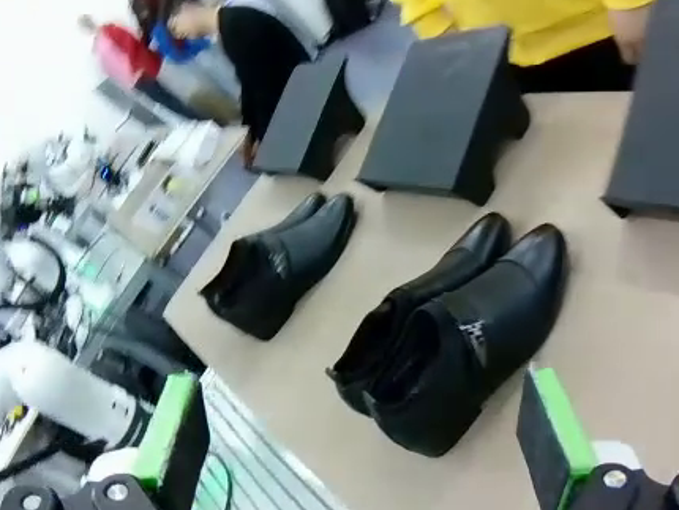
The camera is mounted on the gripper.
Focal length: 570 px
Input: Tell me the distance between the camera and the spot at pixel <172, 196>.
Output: 2057 mm.
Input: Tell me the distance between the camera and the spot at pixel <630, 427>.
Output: 424 mm.
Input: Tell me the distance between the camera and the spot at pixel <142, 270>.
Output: 2018 mm.
